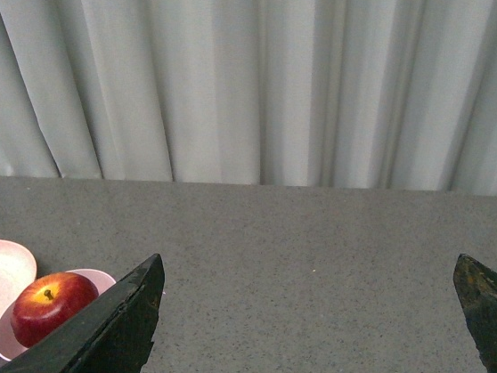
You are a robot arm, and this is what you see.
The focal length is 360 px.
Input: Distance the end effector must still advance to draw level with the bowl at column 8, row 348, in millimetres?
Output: 149 millimetres.
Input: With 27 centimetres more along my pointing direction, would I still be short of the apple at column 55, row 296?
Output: No.
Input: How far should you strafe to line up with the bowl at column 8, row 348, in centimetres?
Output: Left: 28 centimetres.
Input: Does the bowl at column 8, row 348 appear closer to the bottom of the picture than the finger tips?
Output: Yes.
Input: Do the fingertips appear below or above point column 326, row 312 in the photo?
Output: Above.
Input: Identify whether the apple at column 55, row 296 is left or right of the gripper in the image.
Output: Left.
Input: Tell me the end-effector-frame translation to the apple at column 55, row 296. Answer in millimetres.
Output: Left: 228 millimetres / down: 207 millimetres / forward: 173 millimetres.
